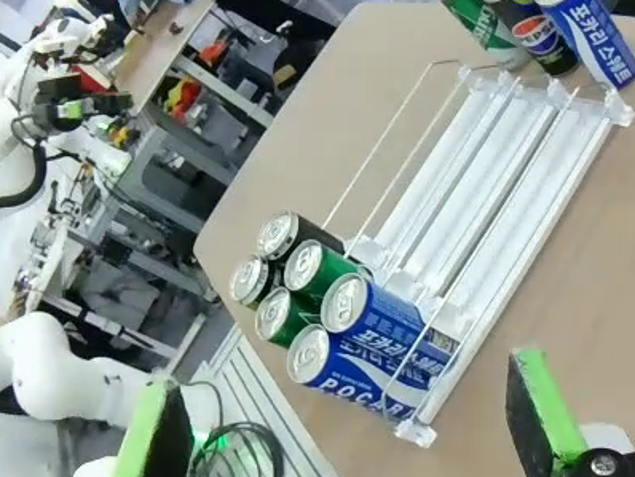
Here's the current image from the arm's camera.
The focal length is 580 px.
1. Tell which is farther away: the surface at column 313, row 75 or the surface at column 295, row 337.
surface at column 313, row 75
2. Which is farther away in this picture, the surface at column 520, row 166 or the surface at column 289, row 77?
surface at column 289, row 77
3. Does the surface at column 241, row 101 lie beyond 400cm of the camera?
No.
4. I want to know how far the surface at column 130, row 388 is from the camera. [centimetres]
95.4
5. 30cm: is the surface at column 310, row 429 farther than that from the camera?
Yes.
6. The surface at column 241, row 101 and the surface at column 295, row 337: distance? [centimetres]
209.3
